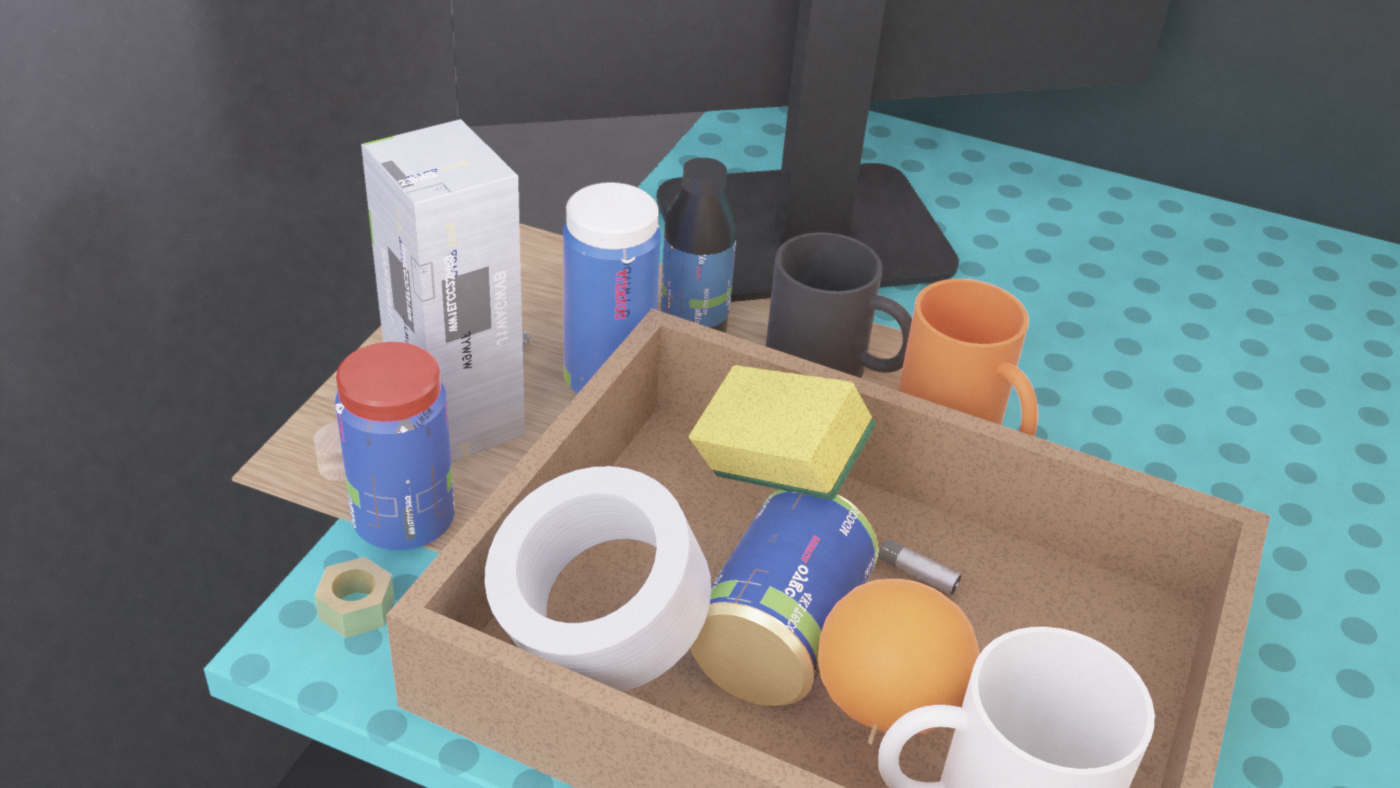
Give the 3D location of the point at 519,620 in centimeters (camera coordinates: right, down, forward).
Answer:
(-9.1, 11.4, 70.0)

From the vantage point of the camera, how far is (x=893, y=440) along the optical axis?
87.3cm

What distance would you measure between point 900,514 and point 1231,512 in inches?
7.80

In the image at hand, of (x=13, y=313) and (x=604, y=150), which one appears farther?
(x=604, y=150)

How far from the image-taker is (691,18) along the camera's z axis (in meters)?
0.982

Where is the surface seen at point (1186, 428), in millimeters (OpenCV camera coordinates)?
(343, 24, 976)

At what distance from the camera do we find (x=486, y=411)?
0.890m

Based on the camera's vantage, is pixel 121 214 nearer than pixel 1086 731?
No

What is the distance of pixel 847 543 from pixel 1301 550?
0.327m

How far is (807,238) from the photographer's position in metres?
0.973

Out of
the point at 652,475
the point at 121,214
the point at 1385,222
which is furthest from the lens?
the point at 1385,222

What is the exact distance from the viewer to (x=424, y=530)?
828 millimetres

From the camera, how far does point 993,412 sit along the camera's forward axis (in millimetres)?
895

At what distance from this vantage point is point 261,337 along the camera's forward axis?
1297 mm

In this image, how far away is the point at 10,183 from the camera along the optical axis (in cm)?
95.9

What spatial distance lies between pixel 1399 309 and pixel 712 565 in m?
0.634

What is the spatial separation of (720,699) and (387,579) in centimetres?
20.4
